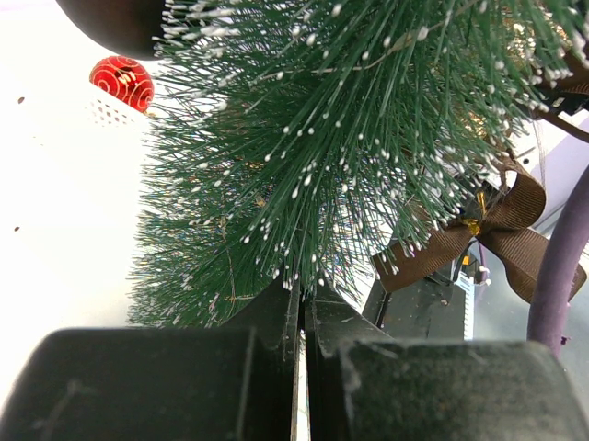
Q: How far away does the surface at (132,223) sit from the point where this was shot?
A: 0.394 m.
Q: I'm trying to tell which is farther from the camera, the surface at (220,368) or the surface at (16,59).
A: The surface at (16,59).
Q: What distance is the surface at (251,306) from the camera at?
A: 0.092 m.
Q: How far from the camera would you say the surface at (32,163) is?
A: 0.391 m.
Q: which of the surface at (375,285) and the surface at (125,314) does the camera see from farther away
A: The surface at (375,285).
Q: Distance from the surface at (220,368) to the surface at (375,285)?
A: 0.476 m.
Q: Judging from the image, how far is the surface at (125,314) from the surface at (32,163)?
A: 0.212 m.
